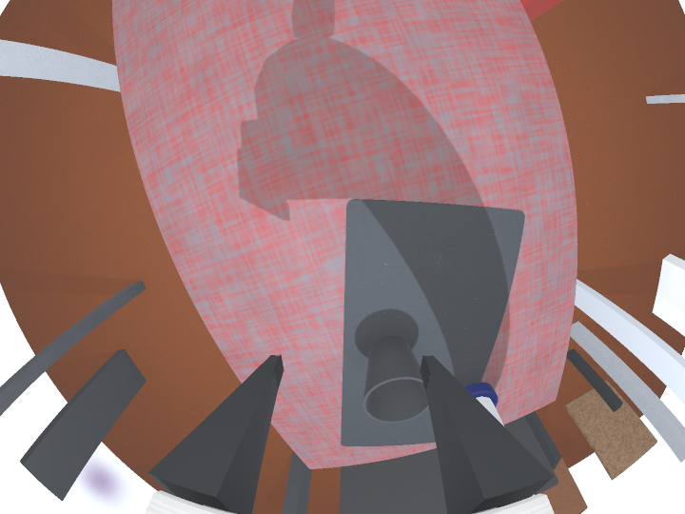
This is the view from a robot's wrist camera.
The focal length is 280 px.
Q1. Depth-wise, which is further back, point (x=190, y=336) or point (x=225, y=59)?
A1. point (x=190, y=336)

Q2. If I'm looking through this camera, how far away is point (x=412, y=316) in metres? Leave out the unit.
A2. 0.32

Q3. is point (x=585, y=258) closer than 2 m to the camera
A3. yep

Q4. Estimate the distance between the camera and point (x=113, y=208). Give it in metres. Leave out the unit.
A4. 1.21

Q5. Along the viewing direction, how far away is point (x=171, y=398) in metres? Leave out the unit.
A5. 1.69

Q6. I want to know how far point (x=88, y=211) is from the camera. Give it in metres. Leave out the unit.
A6. 1.22

